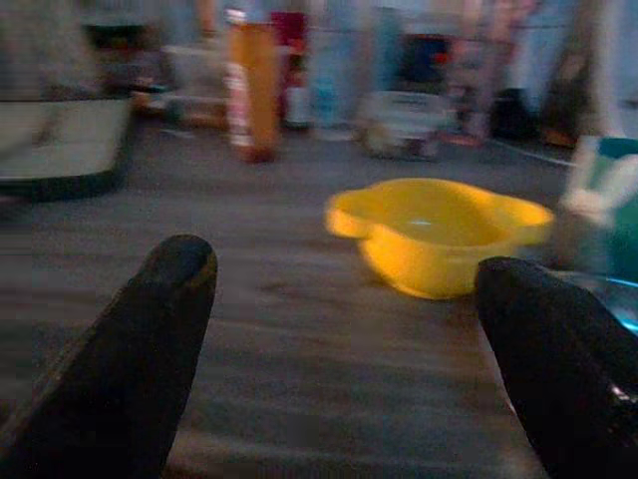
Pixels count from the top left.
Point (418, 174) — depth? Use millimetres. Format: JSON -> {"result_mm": 466}
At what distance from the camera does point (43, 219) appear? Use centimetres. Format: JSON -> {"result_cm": 34.8}
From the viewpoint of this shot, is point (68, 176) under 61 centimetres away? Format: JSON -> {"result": true}
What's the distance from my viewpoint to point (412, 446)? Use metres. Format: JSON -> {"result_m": 0.178}
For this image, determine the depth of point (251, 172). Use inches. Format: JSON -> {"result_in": 18.0}
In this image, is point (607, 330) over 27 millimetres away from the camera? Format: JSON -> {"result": true}
